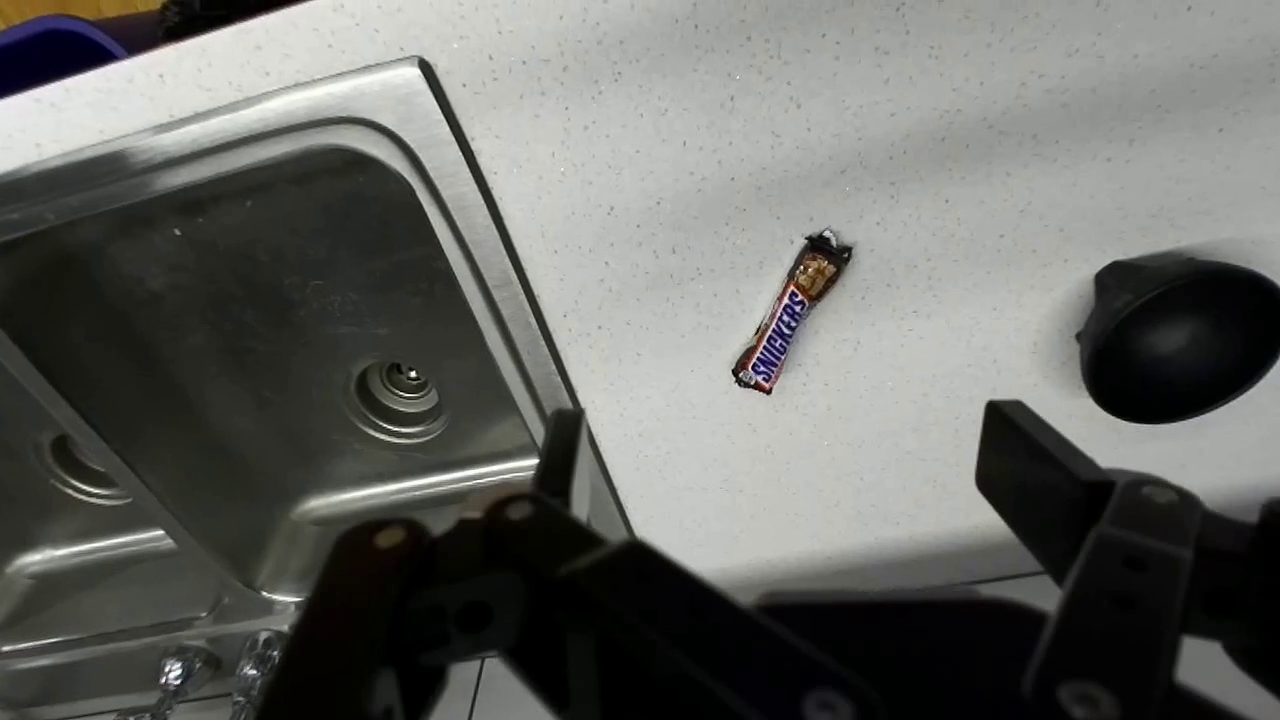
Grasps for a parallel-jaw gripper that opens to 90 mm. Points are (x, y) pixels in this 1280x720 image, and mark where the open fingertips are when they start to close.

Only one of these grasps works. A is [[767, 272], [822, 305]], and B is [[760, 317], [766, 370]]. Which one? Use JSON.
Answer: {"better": "A", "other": "too_narrow"}

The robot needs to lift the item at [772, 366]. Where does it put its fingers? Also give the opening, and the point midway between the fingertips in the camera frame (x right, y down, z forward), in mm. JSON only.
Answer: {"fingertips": [[746, 308], [805, 327]], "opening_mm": 47, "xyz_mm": [94, -24, 529]}

